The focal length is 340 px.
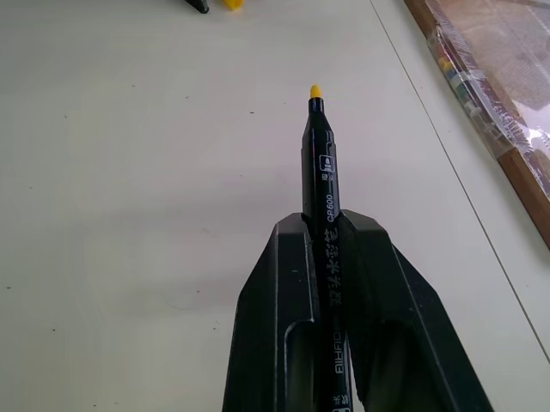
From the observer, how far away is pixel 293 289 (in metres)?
0.063

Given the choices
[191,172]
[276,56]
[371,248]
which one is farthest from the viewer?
[276,56]

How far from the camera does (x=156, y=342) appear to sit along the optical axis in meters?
0.134

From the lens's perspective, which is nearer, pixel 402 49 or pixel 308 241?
pixel 308 241

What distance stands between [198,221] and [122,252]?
3.7cm

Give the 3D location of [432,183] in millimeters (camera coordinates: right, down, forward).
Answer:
(110, -15, 230)

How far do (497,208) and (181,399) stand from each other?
0.238 metres

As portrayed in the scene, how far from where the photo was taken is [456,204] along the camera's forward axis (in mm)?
228

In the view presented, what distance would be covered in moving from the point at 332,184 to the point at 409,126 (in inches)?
7.14

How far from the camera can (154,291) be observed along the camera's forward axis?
0.468 ft

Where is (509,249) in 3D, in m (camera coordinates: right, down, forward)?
(0.160, 0.030, 0.226)

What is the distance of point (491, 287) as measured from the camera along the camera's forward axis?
0.206 meters

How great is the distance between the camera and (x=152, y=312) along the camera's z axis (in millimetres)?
139

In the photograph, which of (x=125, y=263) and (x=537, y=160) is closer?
(x=125, y=263)

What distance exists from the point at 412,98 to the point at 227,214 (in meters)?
0.186

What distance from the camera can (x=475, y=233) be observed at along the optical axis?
0.730ft

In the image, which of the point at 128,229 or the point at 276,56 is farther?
the point at 276,56

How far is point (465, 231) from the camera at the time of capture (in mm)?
220

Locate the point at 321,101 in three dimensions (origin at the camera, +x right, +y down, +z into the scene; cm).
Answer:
(1.6, -3.3, 10.8)

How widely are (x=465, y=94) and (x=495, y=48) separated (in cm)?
8.9

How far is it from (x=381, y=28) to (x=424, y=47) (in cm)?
4.3

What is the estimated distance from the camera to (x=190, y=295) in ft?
0.481

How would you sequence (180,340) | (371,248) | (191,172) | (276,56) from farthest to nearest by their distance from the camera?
(276,56) → (191,172) → (180,340) → (371,248)
